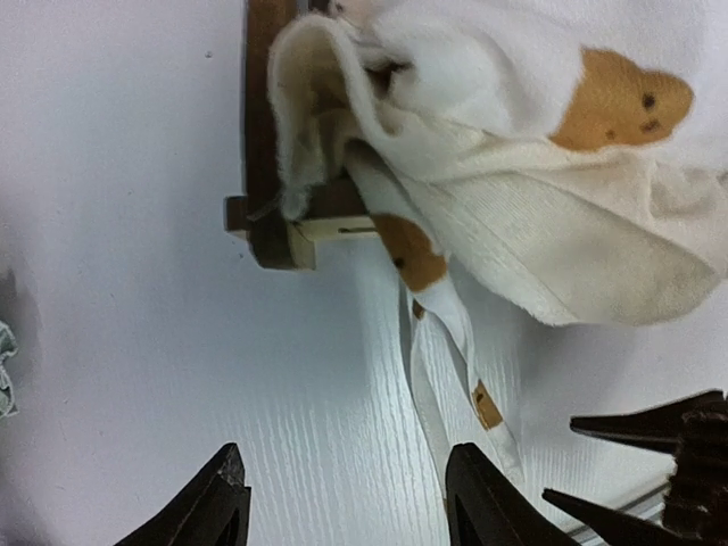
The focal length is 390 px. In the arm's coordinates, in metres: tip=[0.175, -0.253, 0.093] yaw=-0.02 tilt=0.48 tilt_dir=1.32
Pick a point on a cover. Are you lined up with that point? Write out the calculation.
Cover: at (546, 216)
Spot straight below the gripper: (330, 376)
Offset right in the picture ≈ 0.049 m
Offset up in the picture ≈ 0.066 m
Picture right, in the arm's axes = (cos(yaw), sin(yaw)) = (cos(-0.02), sin(-0.02)) = (1.000, -0.020)
Picture up, in the arm's axes = (-sin(yaw), cos(yaw)) = (0.020, 1.000)
Move = offset right * picture right + offset up * picture up = 0.049 * (1.000, -0.020) + 0.066 * (0.020, 1.000) = (0.050, 0.065) m
Target = tip + move = (0.175, -0.253) + (0.050, 0.065) = (0.225, -0.188) m
Distance to move = sqrt(0.050^2 + 0.065^2) = 0.082 m
Lined up (within 0.02 m)? 0.082 >= 0.02, so no
